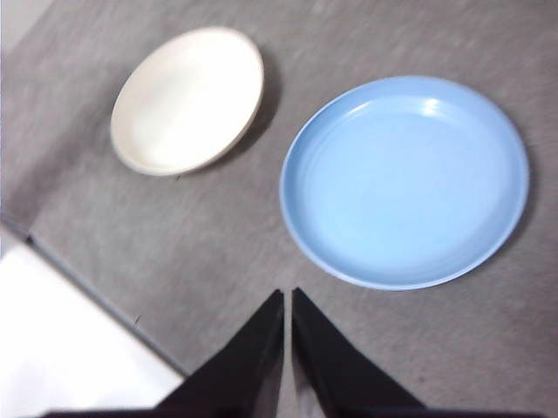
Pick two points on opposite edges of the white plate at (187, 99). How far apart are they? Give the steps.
Actual size ≈ 20.5 cm
Edge pixels: (118, 157), (258, 49)
Apparent size = sqrt((258 - 118)^2 + (157 - 49)^2) = 177 px
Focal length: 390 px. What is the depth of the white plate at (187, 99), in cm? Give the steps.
Distance = focal length * actual size / apparent size = 390 * 20.5 / 177 = 45.2 cm
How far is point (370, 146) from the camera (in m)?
0.374
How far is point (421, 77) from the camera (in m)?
0.392
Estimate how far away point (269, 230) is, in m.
0.382
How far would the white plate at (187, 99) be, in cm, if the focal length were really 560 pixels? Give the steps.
Distance = focal length * actual size / apparent size = 560 * 20.5 / 177 = 64.9 cm
